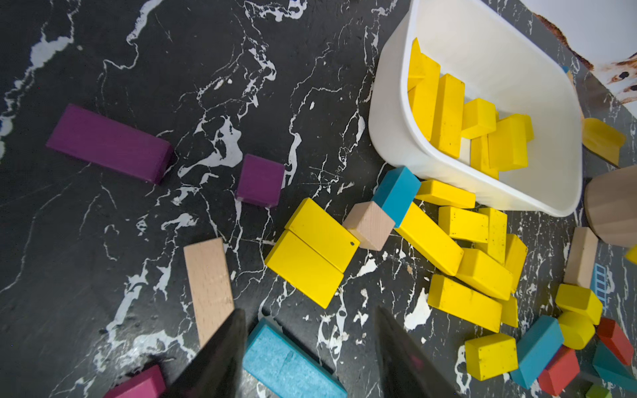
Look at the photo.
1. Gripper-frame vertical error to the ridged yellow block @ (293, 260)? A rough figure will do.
0.03 m down
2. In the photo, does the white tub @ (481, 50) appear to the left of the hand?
no
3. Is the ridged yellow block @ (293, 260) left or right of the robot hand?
left
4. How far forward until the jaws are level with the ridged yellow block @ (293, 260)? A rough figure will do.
approx. 0.07 m
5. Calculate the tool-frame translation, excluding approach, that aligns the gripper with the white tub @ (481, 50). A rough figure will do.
0.19 m right, then 0.11 m up
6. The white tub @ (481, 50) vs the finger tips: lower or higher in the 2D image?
higher
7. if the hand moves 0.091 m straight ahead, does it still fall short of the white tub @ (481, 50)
yes
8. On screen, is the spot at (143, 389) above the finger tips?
no
